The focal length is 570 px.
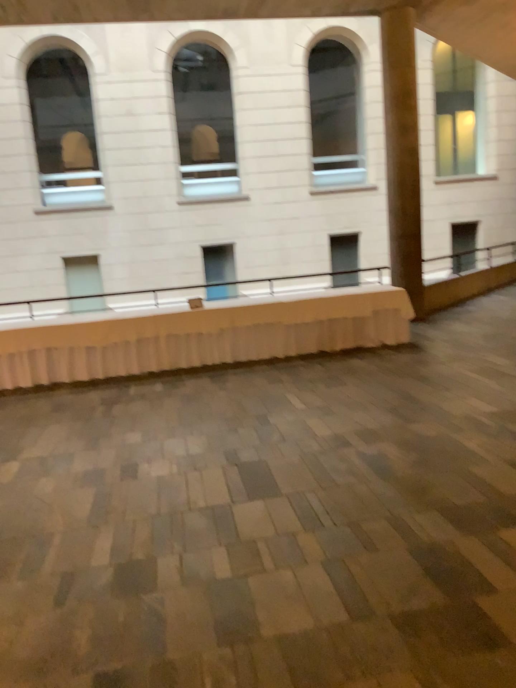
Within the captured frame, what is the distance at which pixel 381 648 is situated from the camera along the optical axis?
2143mm

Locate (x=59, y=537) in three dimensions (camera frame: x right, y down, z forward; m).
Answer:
(-1.12, 1.14, 3.23)

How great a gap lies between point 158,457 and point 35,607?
1.79 m

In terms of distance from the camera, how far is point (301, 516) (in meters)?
3.22

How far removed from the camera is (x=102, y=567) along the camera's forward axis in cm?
288

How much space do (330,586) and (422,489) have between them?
3.67 ft

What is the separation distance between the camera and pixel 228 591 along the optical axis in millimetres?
2572

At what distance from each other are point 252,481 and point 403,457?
3.47 ft

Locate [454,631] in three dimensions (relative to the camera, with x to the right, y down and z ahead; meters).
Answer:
(0.76, 1.13, 2.19)

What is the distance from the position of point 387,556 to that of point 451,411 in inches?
91.2

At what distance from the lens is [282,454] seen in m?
4.19

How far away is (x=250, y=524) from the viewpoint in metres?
3.19

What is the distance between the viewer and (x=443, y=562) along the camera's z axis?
8.75ft

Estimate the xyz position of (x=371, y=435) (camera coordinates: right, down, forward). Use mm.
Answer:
(882, 766, 4422)

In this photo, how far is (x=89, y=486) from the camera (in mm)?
3898

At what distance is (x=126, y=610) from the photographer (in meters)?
2.50
